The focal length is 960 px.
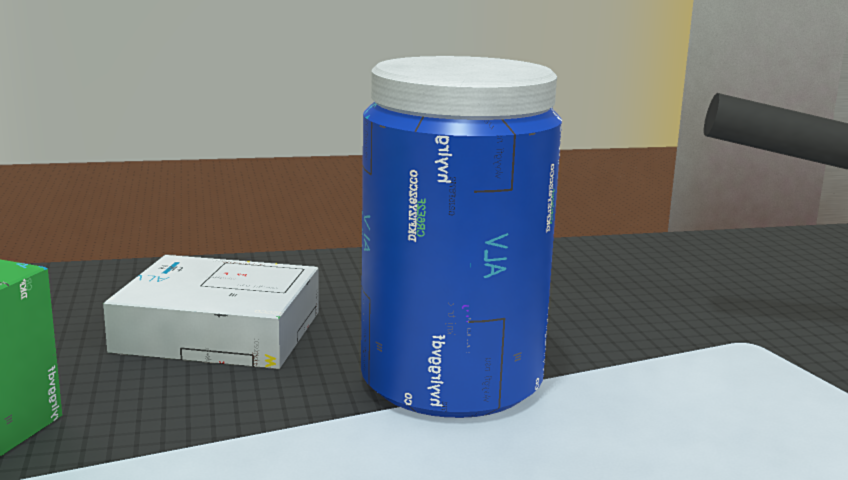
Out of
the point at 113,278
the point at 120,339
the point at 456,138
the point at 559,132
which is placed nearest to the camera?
the point at 456,138

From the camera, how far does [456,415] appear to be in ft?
1.337

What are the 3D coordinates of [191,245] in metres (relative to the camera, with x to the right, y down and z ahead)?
(-0.827, 0.020, 3.420)

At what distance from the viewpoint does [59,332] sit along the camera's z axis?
485mm

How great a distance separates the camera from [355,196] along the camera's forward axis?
4.096m

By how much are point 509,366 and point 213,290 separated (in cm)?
15.8

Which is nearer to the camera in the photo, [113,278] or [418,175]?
[418,175]

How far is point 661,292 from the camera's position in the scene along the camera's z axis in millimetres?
562

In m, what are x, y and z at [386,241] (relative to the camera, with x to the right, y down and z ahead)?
(-0.015, 0.001, 0.393)

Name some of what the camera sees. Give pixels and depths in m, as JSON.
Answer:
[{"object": "jar", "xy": [457, 232], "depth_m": 0.379}]

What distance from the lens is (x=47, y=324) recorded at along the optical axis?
386mm

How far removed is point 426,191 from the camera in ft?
1.234

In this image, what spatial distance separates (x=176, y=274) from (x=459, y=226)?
0.183 metres

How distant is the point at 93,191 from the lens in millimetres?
4058

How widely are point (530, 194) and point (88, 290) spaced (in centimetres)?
28.3

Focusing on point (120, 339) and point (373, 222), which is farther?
point (120, 339)

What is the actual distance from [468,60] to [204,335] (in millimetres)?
176

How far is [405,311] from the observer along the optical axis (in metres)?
0.396
